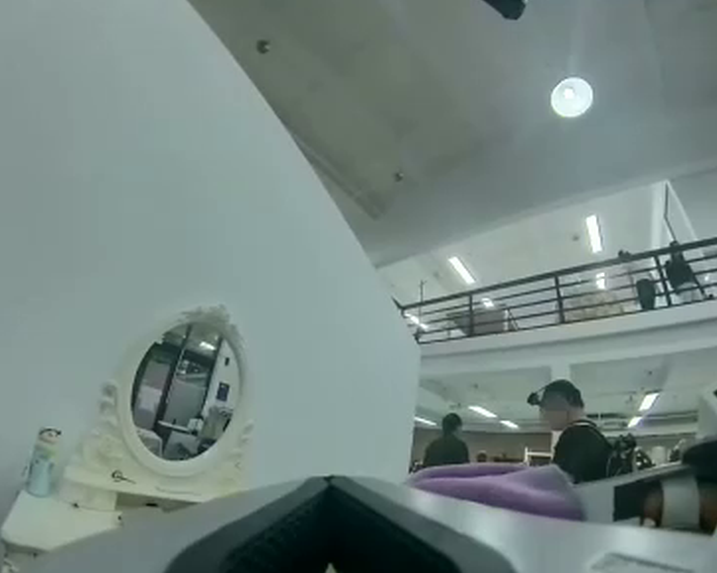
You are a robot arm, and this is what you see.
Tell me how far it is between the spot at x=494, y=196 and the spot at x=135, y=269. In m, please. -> approx 5.18 meters
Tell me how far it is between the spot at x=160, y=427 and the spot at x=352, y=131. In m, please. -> approx 4.92 meters
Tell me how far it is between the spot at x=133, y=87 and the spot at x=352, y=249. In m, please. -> approx 1.59 meters
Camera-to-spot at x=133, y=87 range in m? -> Somewhere near 1.10 meters.
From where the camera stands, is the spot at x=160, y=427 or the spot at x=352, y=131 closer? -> The spot at x=160, y=427 is closer.
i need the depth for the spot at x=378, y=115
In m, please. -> It's 4.45 meters away.
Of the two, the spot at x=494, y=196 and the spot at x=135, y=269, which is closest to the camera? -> The spot at x=135, y=269 is in front.
